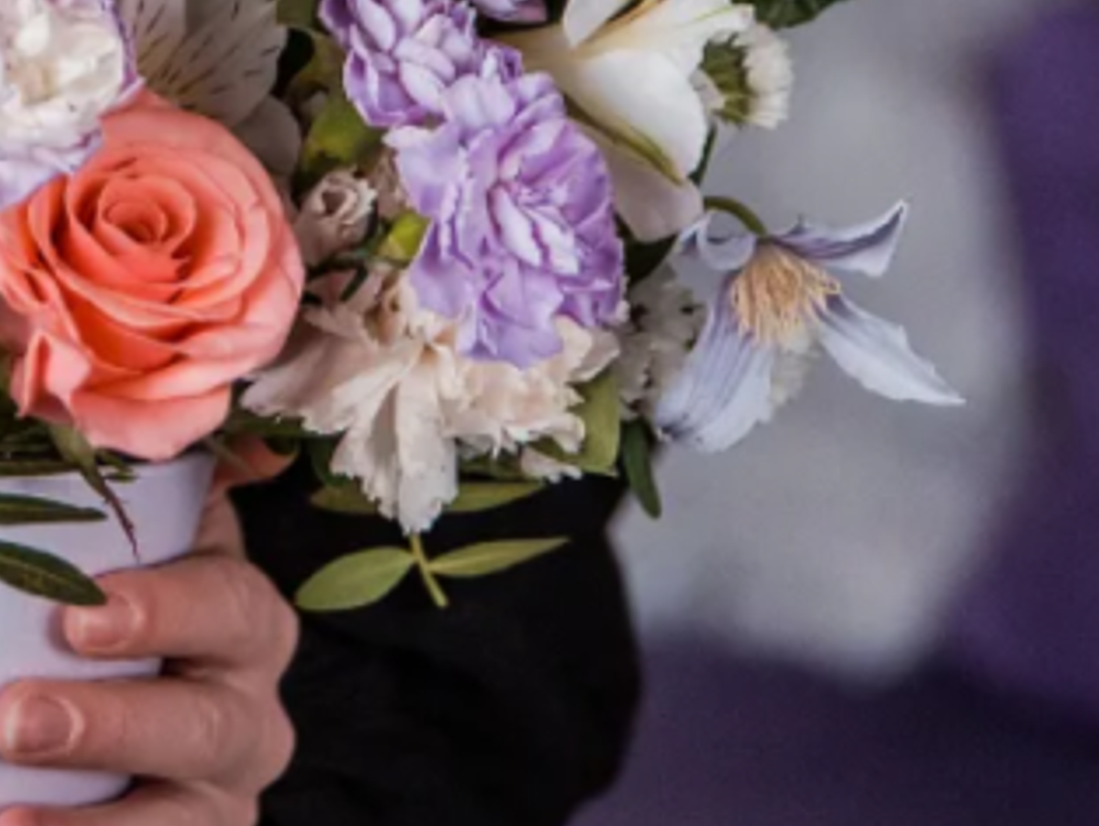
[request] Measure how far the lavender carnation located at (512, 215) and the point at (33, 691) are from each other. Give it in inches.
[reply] 5.8 inches
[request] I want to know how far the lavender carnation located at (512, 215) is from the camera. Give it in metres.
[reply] 0.666 metres
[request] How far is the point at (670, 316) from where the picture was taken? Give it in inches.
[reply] 29.2 inches
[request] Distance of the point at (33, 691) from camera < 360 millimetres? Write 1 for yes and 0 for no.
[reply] 0
